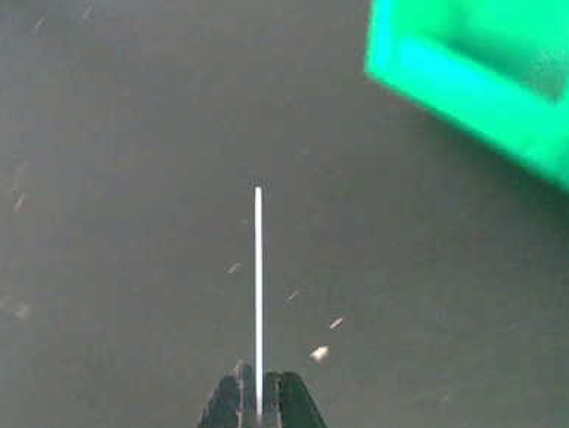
1. how far away is the point at column 59, row 359 from the camera in this shot
Use centimetres.
40.3 centimeters
2. quick q: the point at column 414, row 328 farther from cam than the point at column 72, row 256?
nope
3. i need the depth for the point at column 37, row 129
Use centimetres.
53.5 centimeters
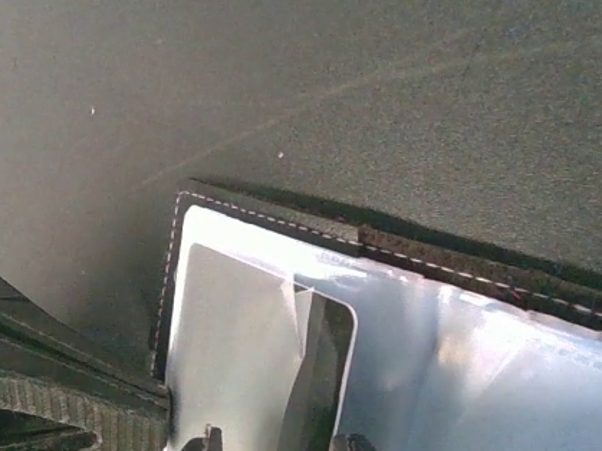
4. how far away is the point at column 279, row 316 from the camera in this shot
Use centimetres.
10.9 centimeters
5. quick q: the point at column 51, row 243 farther from cam than the point at column 476, row 430?
yep
6. i need the depth for the point at column 226, row 309
Use centimetres.
11.7 centimeters
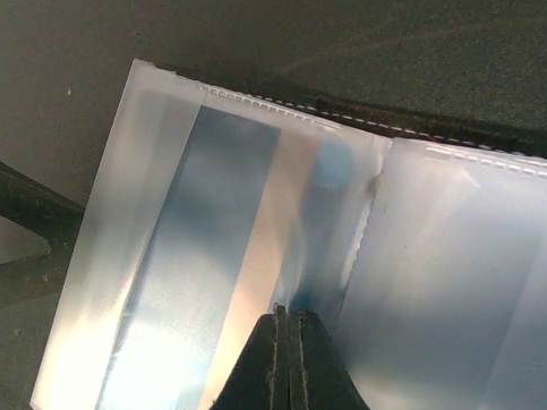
7. how far away is the point at column 284, row 78 from the camera in this shot
Use centimetres.
10.9 centimeters
8. quick q: the point at column 312, row 76 farther from cam than the point at column 43, row 40?
nope
9. i need the depth for the point at column 324, row 257
Use centimetres.
9.3 centimeters
